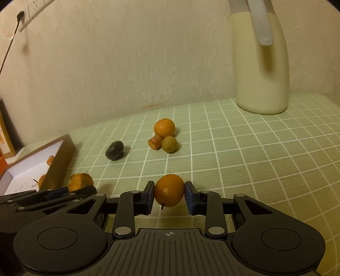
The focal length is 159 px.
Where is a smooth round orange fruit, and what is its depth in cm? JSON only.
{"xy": [169, 190], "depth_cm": 12.6}
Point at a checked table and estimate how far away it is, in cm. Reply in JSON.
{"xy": [234, 159], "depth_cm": 21.0}
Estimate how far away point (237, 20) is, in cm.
20.5
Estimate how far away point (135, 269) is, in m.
0.037
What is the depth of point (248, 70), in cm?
25.0
